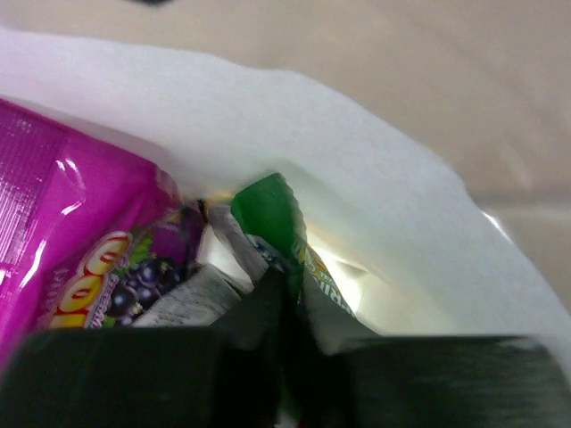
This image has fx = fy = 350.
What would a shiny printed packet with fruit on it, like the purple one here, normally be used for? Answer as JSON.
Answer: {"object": "purple packet with fruit printed on it", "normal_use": "holding and protecting a food or drink product, such as something fruit-flavoured"}
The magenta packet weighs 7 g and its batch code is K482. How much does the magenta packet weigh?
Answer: 7 g
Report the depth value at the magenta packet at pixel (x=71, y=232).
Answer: It's about 0.114 metres away.
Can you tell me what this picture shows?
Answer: It is a close-up of several colourful, shiny wrappers inside something white and curved, with dark gripper parts at the bottom of the view.
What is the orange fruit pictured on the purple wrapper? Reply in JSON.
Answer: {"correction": "The fruit pictured on the purple wrapper is not orange; it is dark, bluish-purple berries or currants."}
